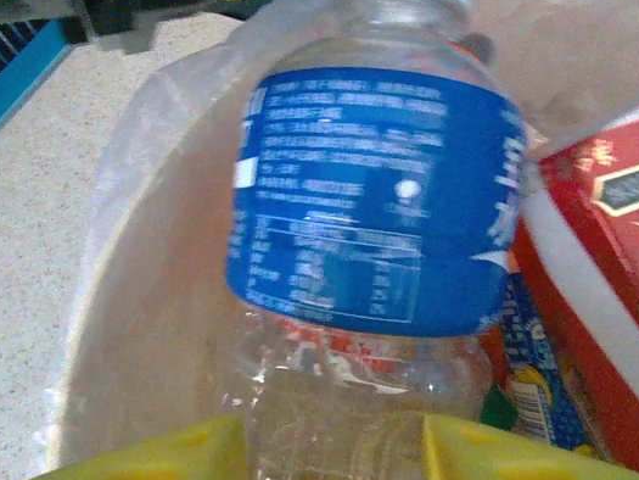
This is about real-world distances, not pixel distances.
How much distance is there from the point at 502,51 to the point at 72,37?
0.445 feet

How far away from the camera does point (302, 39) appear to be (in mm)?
142

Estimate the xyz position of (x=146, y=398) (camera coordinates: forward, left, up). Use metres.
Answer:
(0.129, 0.047, -0.044)

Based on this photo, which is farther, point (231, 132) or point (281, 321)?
point (231, 132)

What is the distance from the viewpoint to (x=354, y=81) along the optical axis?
93mm

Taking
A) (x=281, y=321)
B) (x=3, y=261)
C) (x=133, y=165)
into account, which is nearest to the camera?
(x=281, y=321)

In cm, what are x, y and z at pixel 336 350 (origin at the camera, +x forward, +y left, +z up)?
(9.3, -0.3, -2.2)

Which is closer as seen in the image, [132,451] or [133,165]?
[132,451]

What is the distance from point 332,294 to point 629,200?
0.066 m

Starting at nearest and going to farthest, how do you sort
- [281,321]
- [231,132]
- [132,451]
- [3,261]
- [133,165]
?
[132,451] → [281,321] → [133,165] → [231,132] → [3,261]

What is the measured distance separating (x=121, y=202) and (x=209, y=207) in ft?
0.113

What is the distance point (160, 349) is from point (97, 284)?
0.112 ft

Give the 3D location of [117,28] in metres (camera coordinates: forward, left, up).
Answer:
(0.107, 0.045, 0.047)

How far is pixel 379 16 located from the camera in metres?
0.104

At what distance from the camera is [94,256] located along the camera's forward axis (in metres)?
0.113

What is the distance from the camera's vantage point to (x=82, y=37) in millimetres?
118

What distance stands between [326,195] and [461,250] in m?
0.028

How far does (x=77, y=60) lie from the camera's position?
58.7 cm

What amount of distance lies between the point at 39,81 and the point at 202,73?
56.6cm

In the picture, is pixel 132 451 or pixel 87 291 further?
pixel 87 291

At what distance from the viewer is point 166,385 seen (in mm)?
139

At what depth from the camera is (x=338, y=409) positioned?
0.097 metres

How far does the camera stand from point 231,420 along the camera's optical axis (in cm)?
8.5
